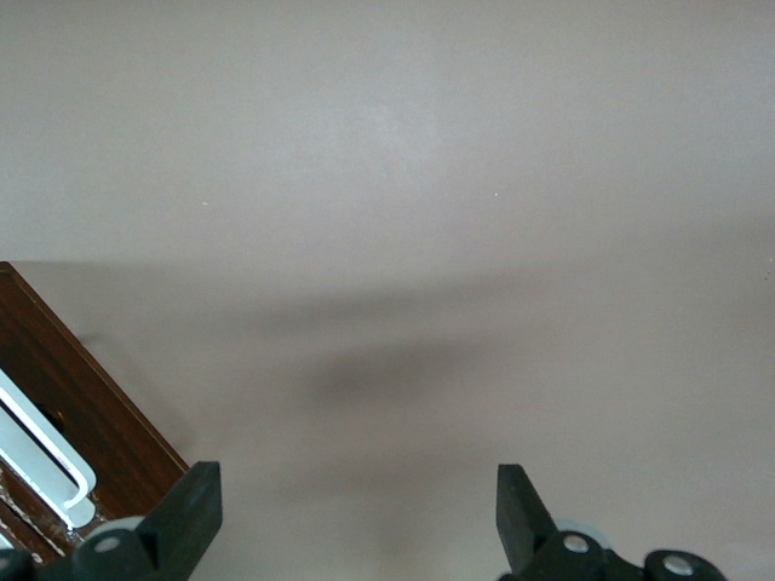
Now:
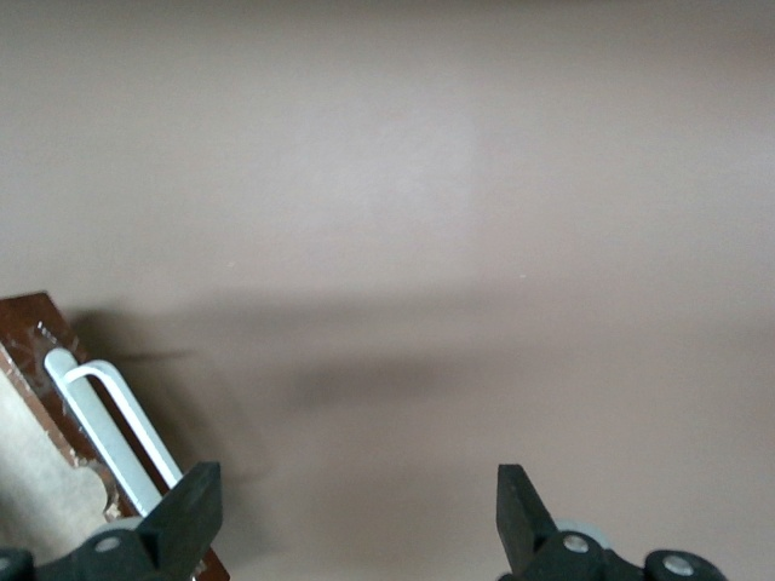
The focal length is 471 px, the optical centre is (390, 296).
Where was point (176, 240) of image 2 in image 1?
[147, 185]
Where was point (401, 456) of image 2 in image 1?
[390, 385]
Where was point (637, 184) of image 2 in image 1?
[607, 89]
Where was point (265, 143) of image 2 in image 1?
[225, 78]
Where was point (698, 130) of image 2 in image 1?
[667, 24]
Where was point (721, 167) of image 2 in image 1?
[693, 63]
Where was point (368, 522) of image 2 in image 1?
[364, 452]
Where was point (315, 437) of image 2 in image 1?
[304, 372]
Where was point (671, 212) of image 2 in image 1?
[644, 115]
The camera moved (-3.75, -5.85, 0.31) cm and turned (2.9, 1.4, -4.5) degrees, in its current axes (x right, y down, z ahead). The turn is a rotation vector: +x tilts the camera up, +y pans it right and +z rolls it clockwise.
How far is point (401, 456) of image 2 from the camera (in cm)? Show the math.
In image 1: (390, 385)
Lens distortion: small
With the camera's turn undone = (390, 385) rotated by (-2.9, -1.4, 4.5) degrees = (370, 409)
Parallax in y = 409 - 456 = -47 px
Pixels from centre = 409 - 296 = 113 px
Depth = (focal length × move down - pixels from centre × move ahead) / parallax = (471 × (-5.85) - 113 × 0.31) / (-47) = (-2755.35 - 35.03) / (-47) = -2790.38 / (-47) = 59.4 cm
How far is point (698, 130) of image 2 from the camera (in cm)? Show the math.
In image 1: (667, 24)
Lens distortion: small
With the camera's turn undone = (667, 24) rotated by (-2.9, -1.4, 4.5) degrees = (663, 79)
Parallax in y = 79 - 130 = -51 px
Pixels from centre = 79 - 296 = -217 px
Depth = (focal length × move down - pixels from centre × move ahead) / parallax = (471 × (-5.85) - (-217) × 0.31) / (-51) = (-2755.35 - (-67.27)) / (-51) = -2688.08 / (-51) = 52.7 cm
